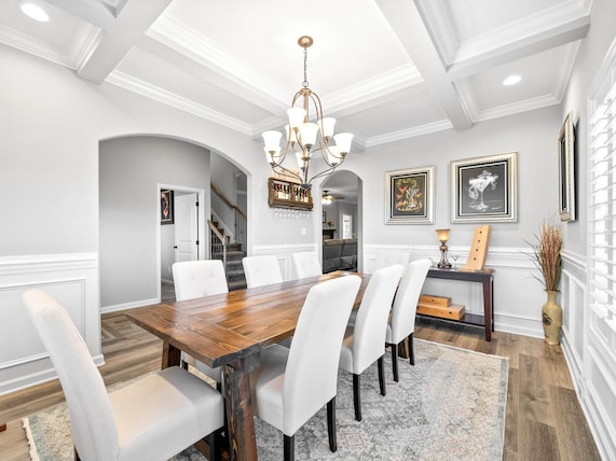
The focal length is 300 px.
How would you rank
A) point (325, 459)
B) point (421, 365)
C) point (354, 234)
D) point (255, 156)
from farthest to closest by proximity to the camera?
point (354, 234) > point (255, 156) > point (421, 365) > point (325, 459)

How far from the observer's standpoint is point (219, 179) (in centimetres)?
772

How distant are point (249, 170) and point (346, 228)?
34.2ft

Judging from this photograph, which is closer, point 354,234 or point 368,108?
point 368,108

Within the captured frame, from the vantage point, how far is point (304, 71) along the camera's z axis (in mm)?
2440

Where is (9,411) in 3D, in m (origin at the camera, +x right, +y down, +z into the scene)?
(-1.93, 1.17, 1.85)

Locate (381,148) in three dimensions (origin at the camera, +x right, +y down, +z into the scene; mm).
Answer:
(1061, -1206, 4433)

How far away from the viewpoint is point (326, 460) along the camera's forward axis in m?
1.49

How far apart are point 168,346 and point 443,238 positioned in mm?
3122

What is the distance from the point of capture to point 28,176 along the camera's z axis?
2.15 metres

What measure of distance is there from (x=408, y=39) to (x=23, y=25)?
2.61 metres

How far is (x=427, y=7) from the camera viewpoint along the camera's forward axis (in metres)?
1.78

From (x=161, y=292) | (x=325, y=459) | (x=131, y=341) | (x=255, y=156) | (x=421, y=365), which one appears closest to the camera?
(x=325, y=459)

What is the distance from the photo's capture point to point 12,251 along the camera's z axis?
82.1 inches

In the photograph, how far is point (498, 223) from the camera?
357 cm

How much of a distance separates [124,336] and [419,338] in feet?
10.5

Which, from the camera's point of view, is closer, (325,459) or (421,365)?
(325,459)

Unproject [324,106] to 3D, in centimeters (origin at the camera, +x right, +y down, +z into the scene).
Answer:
(16, -132, 320)

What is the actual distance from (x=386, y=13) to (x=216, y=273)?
82.1 inches

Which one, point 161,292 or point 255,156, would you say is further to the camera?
point 161,292

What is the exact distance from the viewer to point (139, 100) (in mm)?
2796

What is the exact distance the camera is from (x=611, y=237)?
1649 mm

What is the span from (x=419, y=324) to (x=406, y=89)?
2.68 m
